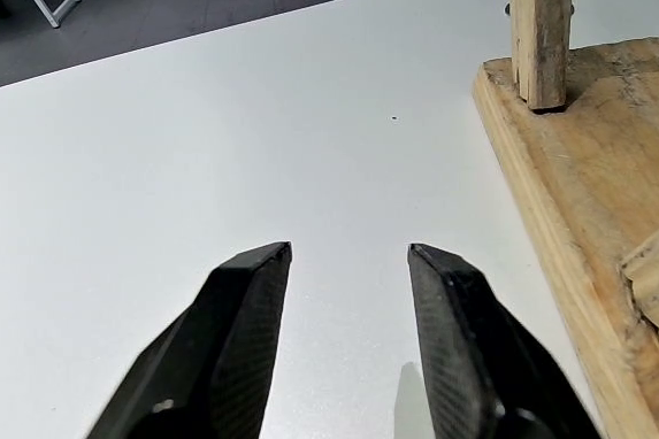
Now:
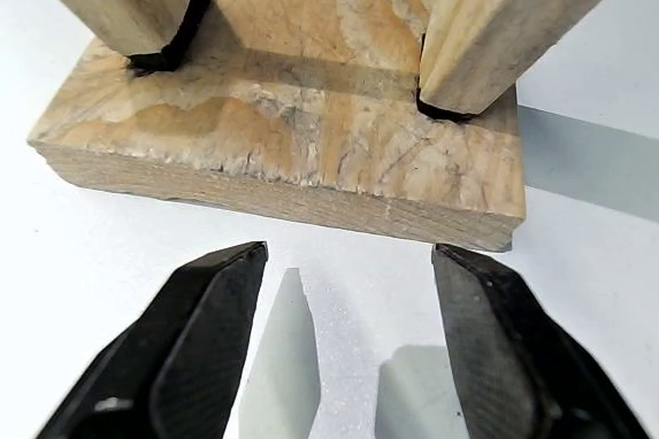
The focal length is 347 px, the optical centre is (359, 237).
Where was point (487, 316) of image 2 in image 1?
on the gripper
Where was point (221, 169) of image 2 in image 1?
moved
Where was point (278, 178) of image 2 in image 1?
moved
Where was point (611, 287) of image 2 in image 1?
out of view
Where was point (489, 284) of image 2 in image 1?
on the gripper
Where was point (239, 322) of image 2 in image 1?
on the gripper
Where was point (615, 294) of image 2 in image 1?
out of view
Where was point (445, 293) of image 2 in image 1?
on the gripper
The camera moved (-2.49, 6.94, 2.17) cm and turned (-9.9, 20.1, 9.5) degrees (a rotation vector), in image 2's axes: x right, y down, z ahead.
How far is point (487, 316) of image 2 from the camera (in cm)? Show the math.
Same point in image 1: it moves with the camera, so can't triangulate
Depth ≈ 6.6 cm
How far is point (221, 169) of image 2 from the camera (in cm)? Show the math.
Same point in image 1: it moved, so can't triangulate
Depth ≈ 10.5 cm
